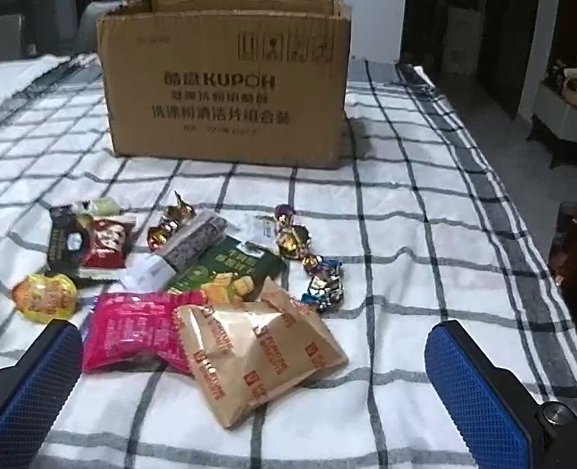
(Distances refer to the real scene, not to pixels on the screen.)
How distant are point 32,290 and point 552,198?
214.3cm

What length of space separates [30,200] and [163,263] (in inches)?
7.18

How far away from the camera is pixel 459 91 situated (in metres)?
2.93

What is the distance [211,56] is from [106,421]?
29.5cm

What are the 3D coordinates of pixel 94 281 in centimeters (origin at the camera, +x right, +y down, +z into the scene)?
(-13.6, 3.5, 27.4)

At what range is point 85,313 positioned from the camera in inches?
9.80

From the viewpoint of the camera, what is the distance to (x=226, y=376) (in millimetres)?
201

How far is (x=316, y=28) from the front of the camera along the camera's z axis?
1.041 feet

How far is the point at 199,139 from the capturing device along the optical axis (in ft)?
1.29

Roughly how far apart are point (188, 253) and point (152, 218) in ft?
0.22

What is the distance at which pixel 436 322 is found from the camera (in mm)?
262

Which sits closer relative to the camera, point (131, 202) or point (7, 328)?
point (7, 328)

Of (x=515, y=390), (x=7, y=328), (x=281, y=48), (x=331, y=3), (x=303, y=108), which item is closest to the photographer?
(x=515, y=390)

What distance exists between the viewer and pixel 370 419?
8.10 inches

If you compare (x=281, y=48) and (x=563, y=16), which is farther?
(x=563, y=16)

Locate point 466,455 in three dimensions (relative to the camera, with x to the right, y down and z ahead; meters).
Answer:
(0.096, 0.118, 0.188)

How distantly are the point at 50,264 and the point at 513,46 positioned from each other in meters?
3.17

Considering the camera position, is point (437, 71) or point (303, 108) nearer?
point (303, 108)

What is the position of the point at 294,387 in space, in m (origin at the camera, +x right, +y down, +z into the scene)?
(0.004, 0.084, 0.221)

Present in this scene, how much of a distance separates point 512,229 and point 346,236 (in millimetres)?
158

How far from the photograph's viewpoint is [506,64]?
2.64m

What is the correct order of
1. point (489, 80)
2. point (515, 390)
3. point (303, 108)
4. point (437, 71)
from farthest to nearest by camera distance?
point (437, 71) → point (489, 80) → point (303, 108) → point (515, 390)

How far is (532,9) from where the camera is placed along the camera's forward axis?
2.14 m
